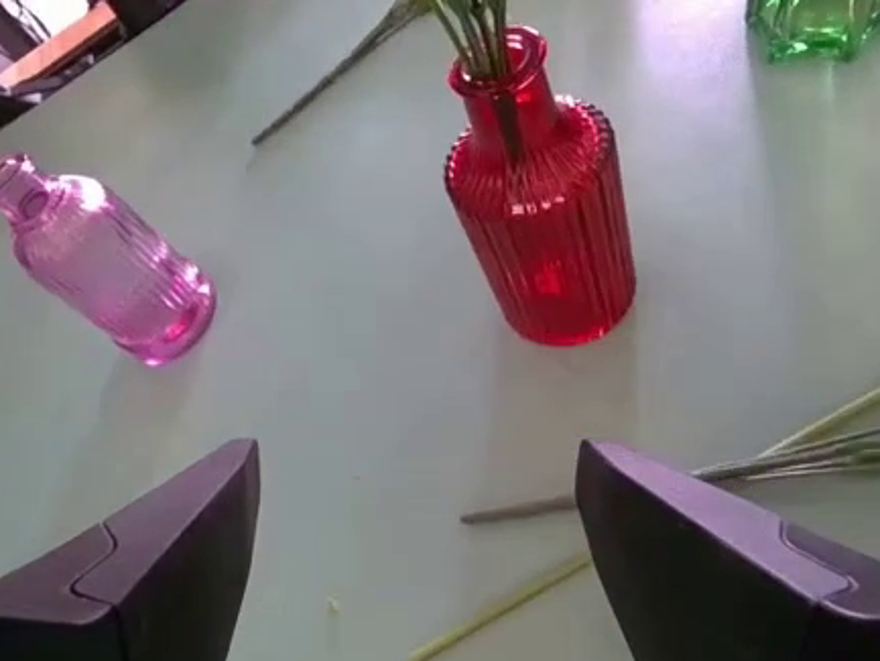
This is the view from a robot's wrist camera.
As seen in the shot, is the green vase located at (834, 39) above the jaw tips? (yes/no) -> Yes.
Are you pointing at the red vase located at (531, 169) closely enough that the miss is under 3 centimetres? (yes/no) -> No.
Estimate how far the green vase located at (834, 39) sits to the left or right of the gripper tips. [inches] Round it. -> Right by 8 inches.
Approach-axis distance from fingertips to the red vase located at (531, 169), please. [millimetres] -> 128 millimetres.
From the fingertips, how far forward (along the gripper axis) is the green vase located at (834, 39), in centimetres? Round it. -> 23 centimetres.
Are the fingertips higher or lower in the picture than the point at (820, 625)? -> Higher.
